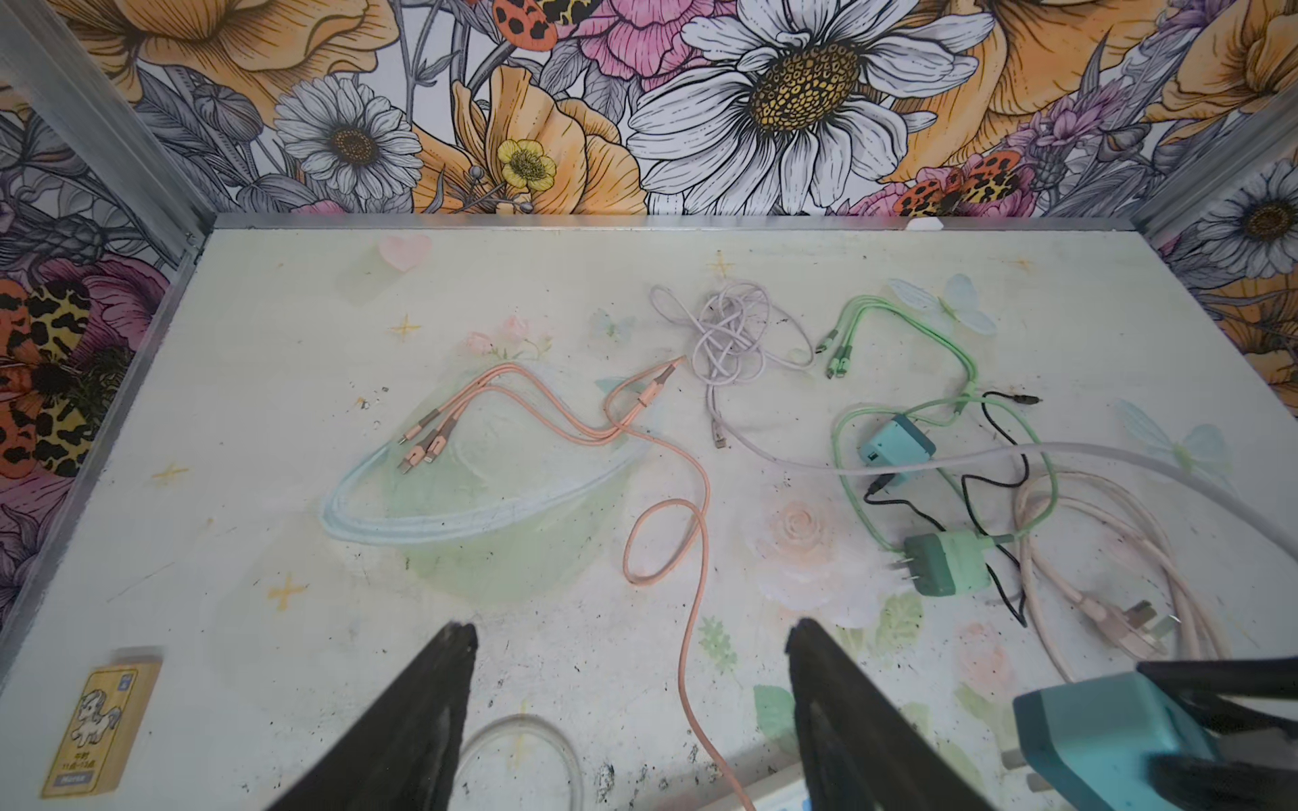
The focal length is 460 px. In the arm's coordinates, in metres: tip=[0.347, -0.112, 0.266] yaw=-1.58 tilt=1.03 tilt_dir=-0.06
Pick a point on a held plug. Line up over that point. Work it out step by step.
Held plug: pixel (1109, 744)
Where the gripper would land: (596, 683)
Offset right in the picture ≈ 0.163 m
Offset up in the picture ≈ -0.021 m
Picture right, in the arm's axes = (cos(yaw), sin(yaw)) = (cos(-1.58), sin(-1.58)) = (-0.009, -1.000)
Picture up, in the arm's axes = (-sin(yaw), cos(yaw)) = (1.000, -0.009)
Move = offset right × picture right + offset up × picture up = 0.163 × (-0.009, -1.000) + (-0.021) × (1.000, -0.009) = (-0.022, -0.163) m
New position = tip + move = (0.347, -0.112) + (-0.022, -0.163) = (0.325, -0.275) m
Distance to move = √((-0.022)² + (-0.163)²) = 0.164 m
Lined up before the move (within 0.02 m)? 0.164 ≥ 0.02, so no
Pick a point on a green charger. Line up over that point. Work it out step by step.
Green charger: pixel (942, 561)
Where the gripper would land: (596, 683)
Offset right in the picture ≈ 0.253 m
Offset up in the picture ≈ 0.068 m
Picture right, in the arm's axes = (cos(yaw), sin(yaw)) = (cos(-1.58), sin(-1.58)) = (-0.009, -1.000)
Picture up, in the arm's axes = (-sin(yaw), cos(yaw)) = (1.000, -0.009)
Move = offset right × picture right + offset up × picture up = 0.253 × (-0.009, -1.000) + 0.068 × (1.000, -0.009) = (0.066, -0.254) m
New position = tip + move = (0.347, -0.112) + (0.066, -0.254) = (0.413, -0.366) m
Distance to move = √(0.066² + (-0.254)²) = 0.262 m
Lined up before the move (within 0.02 m)? 0.262 ≥ 0.02, so no
